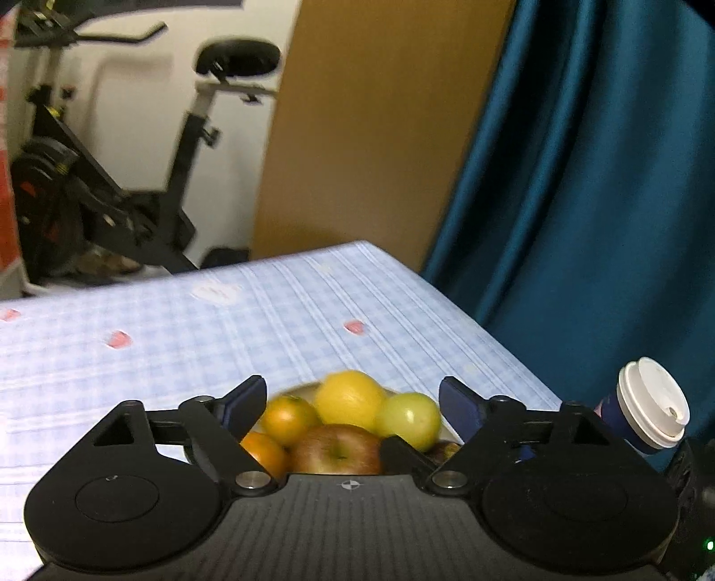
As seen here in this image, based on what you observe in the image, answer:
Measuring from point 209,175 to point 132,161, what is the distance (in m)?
0.309

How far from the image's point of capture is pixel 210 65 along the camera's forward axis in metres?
0.538

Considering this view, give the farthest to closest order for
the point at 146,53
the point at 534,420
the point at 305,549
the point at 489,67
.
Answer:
the point at 146,53 > the point at 489,67 > the point at 534,420 > the point at 305,549

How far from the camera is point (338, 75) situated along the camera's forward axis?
1.427ft

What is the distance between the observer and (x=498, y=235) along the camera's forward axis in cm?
54.4

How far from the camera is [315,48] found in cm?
40.0

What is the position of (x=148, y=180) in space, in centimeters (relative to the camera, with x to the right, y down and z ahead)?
(-72.5, -42.2, 95.8)

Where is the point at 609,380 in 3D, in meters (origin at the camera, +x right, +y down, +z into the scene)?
(0.371, 0.117, 0.375)

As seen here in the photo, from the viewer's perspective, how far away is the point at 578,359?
1.368ft

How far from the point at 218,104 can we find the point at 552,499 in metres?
1.167

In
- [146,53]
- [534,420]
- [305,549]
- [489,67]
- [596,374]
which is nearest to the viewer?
[305,549]

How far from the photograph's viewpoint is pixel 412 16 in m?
0.394

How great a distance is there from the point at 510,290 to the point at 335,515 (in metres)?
0.546

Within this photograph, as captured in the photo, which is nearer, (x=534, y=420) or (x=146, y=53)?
(x=534, y=420)

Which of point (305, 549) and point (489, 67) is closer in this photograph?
point (305, 549)

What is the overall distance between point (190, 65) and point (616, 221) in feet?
3.942

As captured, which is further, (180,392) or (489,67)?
(489,67)

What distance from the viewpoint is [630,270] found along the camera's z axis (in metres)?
0.339

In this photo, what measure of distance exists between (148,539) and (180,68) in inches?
48.35

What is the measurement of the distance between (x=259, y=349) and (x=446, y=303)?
27.3cm

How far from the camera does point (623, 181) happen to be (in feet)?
1.060

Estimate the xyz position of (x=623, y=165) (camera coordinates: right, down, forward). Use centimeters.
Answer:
(36.5, -18.4, 31.8)

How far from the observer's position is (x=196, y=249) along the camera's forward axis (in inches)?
43.90
